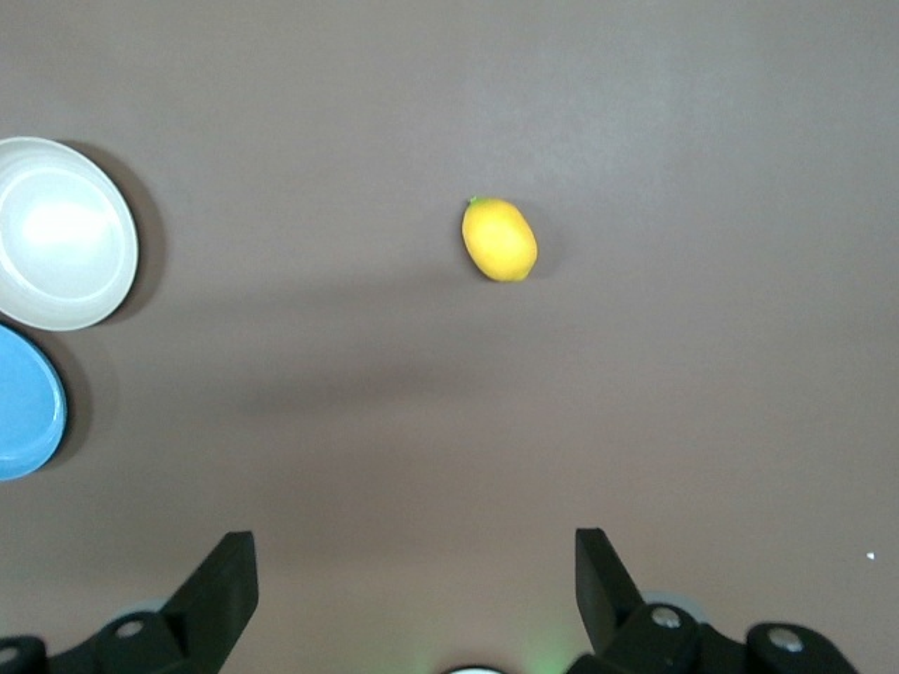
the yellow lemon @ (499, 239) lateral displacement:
right by 5.8 centimetres
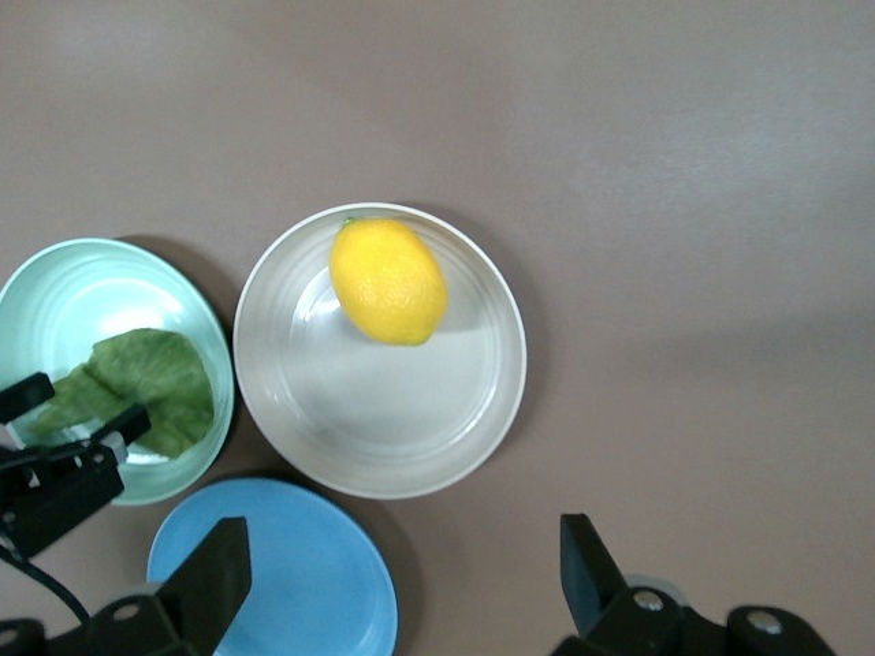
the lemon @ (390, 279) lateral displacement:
left by 1.7 centimetres
